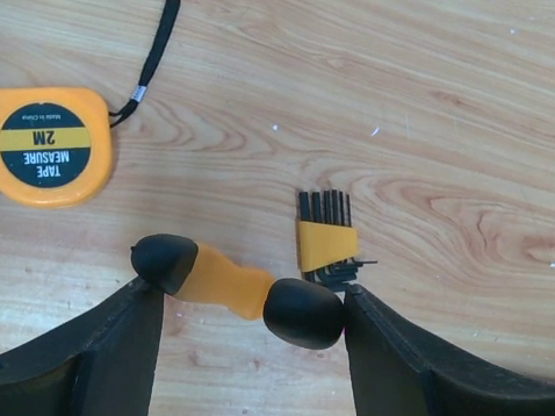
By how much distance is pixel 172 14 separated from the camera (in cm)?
24.8

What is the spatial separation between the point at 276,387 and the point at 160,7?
224mm

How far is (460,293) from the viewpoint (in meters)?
0.300

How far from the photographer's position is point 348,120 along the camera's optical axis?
0.919 ft

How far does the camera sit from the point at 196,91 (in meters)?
0.253

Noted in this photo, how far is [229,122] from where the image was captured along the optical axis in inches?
10.16

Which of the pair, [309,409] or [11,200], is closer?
[11,200]

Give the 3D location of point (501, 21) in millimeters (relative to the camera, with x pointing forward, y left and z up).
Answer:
(315, -150, 125)

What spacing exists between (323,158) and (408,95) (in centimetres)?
7.1

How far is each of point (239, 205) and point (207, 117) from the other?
0.170 ft

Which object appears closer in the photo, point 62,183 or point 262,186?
point 62,183

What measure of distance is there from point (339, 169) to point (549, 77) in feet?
0.568

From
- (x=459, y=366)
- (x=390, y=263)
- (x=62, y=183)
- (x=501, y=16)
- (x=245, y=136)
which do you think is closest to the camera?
(x=459, y=366)

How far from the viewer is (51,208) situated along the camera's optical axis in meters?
0.229

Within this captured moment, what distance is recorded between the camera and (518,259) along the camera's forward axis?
0.314 metres

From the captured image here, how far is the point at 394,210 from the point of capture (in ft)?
0.942

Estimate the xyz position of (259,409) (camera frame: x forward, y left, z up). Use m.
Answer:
(0.258, 0.011, -0.117)

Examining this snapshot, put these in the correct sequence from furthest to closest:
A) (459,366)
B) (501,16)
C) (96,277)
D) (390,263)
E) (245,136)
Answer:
(501,16) > (390,263) > (245,136) > (96,277) > (459,366)

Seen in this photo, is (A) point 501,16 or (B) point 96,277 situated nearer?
(B) point 96,277

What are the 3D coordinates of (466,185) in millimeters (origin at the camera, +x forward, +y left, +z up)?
(303, -123, 14)

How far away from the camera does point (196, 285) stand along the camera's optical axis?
0.134 m

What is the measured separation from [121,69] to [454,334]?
0.260m

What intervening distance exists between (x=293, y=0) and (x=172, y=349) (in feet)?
0.695
